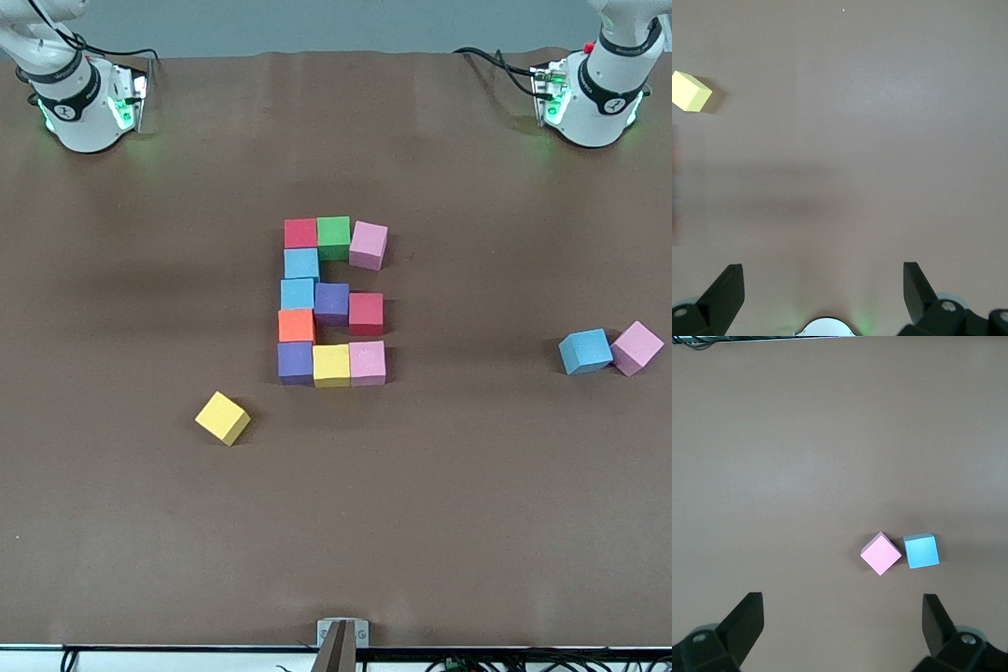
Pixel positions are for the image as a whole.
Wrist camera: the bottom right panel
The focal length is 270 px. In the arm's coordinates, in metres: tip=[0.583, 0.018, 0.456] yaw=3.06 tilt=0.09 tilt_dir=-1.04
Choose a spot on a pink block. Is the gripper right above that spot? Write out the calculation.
Pink block: pixel (881, 553)
Spot straight below the gripper: (866, 531)
Error right in the image ≈ 0.030 m
Error up in the image ≈ -0.041 m
Image right, in the arm's axes = (cos(yaw), sin(yaw)) = (cos(3.06), sin(3.06)) = (-0.997, 0.082)
Image up, in the arm's axes = (-sin(yaw), cos(yaw)) = (-0.082, -0.997)
Move = error right · image right + error up · image up = 0.030 · (-0.997, 0.082) + (-0.041) · (-0.082, -0.997) = (-0.027, 0.043) m
Goal = tip + move = (0.583, 0.018) + (-0.027, 0.043) = (0.556, 0.061) m
Length of the move = √((-0.027)² + 0.043²) = 0.051 m
Lined up (within 0.02 m)? 0.051 ≥ 0.02, so no
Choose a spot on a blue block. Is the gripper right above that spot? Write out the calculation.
Blue block: pixel (921, 550)
Spot straight below the gripper: (866, 531)
Error right in the image ≈ 0.114 m
Error up in the image ≈ -0.036 m
Image right, in the arm's axes = (cos(yaw), sin(yaw)) = (cos(3.06), sin(3.06)) = (-0.997, 0.082)
Image up, in the arm's axes = (-sin(yaw), cos(yaw)) = (-0.082, -0.997)
Move = error right · image right + error up · image up = 0.114 · (-0.997, 0.082) + (-0.036) · (-0.082, -0.997) = (-0.111, 0.045) m
Goal = tip + move = (0.583, 0.018) + (-0.111, 0.045) = (0.472, 0.063) m
Length of the move = √((-0.111)² + 0.045²) = 0.120 m
Lined up (within 0.02 m)? 0.120 ≥ 0.02, so no
